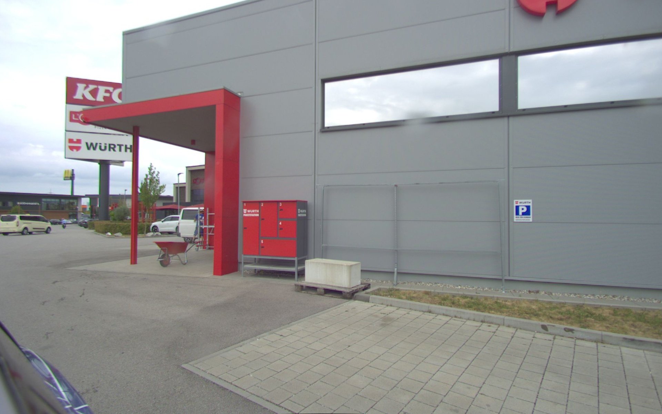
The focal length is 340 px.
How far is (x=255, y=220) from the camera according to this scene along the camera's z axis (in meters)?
7.62

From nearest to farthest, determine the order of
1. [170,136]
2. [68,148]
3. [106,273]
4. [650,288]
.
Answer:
[650,288]
[106,273]
[170,136]
[68,148]

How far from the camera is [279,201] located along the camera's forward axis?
7.39 metres

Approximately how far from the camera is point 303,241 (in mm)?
7776

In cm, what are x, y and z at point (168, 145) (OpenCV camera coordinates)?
(-578, -214, 1262)

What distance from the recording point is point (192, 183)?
2189 inches

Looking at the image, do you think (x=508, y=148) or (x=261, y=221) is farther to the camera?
(x=261, y=221)

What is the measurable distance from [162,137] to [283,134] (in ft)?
19.0

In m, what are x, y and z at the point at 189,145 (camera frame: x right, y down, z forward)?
(-5.16, -2.21, 13.01)

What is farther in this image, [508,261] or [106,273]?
[106,273]

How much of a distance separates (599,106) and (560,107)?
23.5 inches

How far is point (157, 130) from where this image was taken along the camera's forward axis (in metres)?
10.7

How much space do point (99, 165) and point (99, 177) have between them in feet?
5.55

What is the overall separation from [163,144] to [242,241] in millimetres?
6266

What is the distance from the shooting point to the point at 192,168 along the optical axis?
55.1m

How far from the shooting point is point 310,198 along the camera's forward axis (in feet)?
25.8

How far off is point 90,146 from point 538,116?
5350 centimetres

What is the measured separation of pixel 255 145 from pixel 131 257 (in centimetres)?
712

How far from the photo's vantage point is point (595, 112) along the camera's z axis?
19.6 ft

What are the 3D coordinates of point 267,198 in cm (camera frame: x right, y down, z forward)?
(-141, -17, 828)

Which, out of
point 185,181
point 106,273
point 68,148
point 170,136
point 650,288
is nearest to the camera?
point 650,288

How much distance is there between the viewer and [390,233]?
7201 mm

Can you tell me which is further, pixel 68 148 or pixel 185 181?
pixel 185 181
